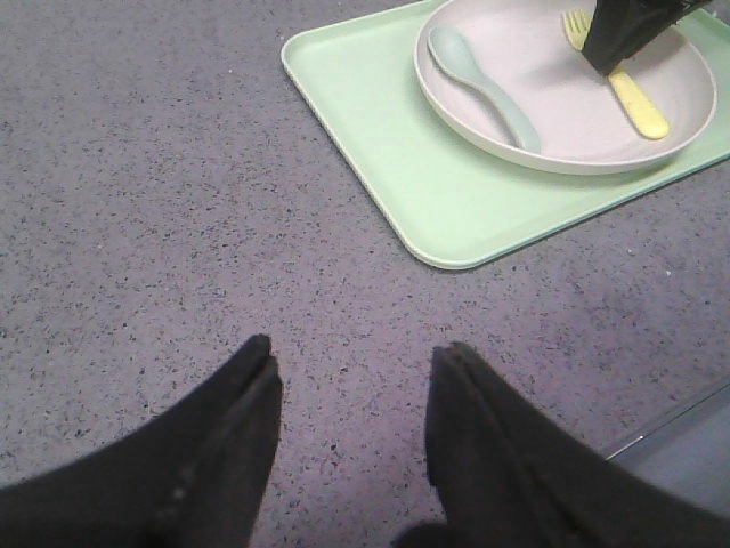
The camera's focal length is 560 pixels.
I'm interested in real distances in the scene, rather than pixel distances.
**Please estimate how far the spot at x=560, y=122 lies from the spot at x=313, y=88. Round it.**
About 8 inches.

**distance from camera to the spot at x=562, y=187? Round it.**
About 15 inches.

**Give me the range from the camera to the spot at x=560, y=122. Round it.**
About 17 inches.

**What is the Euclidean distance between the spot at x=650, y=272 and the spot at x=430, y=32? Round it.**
About 10 inches.

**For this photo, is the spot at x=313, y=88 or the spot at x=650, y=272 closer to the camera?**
The spot at x=650, y=272.

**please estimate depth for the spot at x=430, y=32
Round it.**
About 18 inches.

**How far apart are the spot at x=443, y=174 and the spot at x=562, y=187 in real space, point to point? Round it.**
About 3 inches.

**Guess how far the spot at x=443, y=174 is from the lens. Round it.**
About 16 inches.

